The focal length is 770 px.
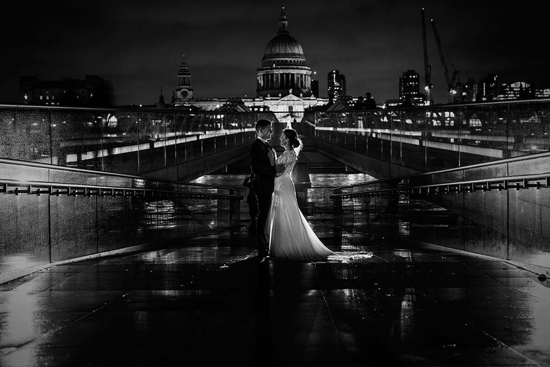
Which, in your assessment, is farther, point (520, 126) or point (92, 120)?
point (92, 120)

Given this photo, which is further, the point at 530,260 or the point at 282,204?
the point at 282,204

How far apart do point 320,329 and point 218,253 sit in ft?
18.8

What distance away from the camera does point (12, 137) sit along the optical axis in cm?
1188

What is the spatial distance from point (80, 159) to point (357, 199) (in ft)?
31.5

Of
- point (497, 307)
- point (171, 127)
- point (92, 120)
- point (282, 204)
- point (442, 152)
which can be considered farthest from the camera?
point (171, 127)

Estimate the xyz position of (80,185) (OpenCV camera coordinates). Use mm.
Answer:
(-2611, 29, 10383)

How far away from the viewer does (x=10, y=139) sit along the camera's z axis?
11852 millimetres

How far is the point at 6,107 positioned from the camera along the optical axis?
38.5 feet

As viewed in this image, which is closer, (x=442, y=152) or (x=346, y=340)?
(x=346, y=340)

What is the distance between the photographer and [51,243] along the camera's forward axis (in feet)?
31.5

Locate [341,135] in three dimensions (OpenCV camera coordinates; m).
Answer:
(3.19, -2.30, 37.19)

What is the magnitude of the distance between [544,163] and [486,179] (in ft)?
5.48

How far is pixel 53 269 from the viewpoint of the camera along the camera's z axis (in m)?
9.07

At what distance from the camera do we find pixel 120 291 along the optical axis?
7352 millimetres

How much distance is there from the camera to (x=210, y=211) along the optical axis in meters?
20.8

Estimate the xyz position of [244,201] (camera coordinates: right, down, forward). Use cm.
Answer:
(-145, 86, 3631)

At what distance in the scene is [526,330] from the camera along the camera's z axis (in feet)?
18.1

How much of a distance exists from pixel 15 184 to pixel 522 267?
5776mm

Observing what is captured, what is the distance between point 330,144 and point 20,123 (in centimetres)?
2993

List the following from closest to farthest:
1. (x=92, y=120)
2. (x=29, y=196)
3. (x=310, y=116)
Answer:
(x=29, y=196) < (x=92, y=120) < (x=310, y=116)

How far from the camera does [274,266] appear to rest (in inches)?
375

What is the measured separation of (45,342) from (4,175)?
362 cm
